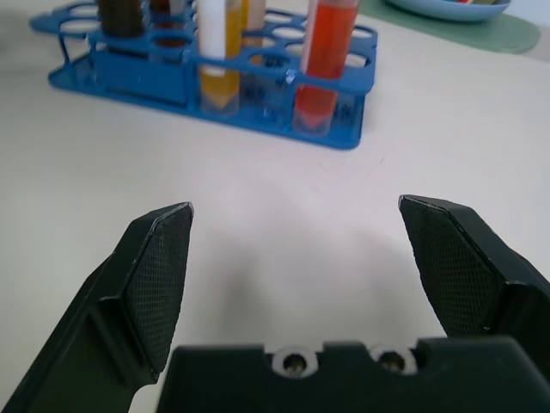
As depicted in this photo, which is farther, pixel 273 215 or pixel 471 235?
pixel 273 215

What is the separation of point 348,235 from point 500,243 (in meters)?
0.105

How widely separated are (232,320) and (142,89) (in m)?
0.185

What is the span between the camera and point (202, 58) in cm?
22.0

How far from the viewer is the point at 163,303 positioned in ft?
0.251

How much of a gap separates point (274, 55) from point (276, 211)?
4.63 inches

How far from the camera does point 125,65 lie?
234 mm

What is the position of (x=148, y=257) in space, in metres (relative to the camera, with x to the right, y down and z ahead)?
(-0.025, 0.011, 0.070)

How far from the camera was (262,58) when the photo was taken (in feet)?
0.763

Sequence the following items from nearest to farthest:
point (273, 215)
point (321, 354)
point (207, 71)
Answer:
point (321, 354) → point (273, 215) → point (207, 71)

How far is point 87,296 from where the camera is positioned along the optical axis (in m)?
0.060

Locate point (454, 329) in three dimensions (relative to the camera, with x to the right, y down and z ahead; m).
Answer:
(0.041, 0.028, 0.074)

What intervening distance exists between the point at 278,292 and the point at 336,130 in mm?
138

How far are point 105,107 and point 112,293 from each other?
8.60 inches

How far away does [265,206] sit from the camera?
18.4 centimetres

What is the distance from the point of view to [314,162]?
220 millimetres

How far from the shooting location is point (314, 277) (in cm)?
15.5

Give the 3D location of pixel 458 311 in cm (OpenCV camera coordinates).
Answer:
(4.1, 2.3, 7.3)

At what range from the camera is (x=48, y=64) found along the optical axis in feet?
0.893

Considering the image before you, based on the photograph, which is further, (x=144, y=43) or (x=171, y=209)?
(x=144, y=43)

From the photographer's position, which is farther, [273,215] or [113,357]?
[273,215]

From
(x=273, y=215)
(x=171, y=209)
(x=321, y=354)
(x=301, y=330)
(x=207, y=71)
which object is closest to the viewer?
(x=321, y=354)

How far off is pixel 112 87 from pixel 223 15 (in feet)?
0.335
